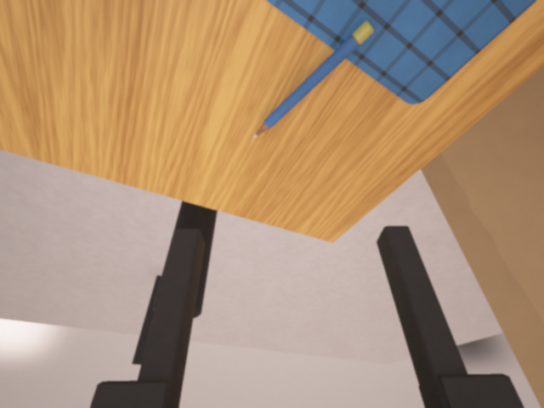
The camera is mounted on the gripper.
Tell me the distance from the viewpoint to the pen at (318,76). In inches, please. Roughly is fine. 8
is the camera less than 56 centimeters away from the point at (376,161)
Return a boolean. true
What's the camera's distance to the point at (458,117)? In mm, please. 240
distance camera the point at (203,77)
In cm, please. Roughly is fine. 21
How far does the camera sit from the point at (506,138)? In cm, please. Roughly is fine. 54
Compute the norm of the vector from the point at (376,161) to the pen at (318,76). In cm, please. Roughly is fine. 11
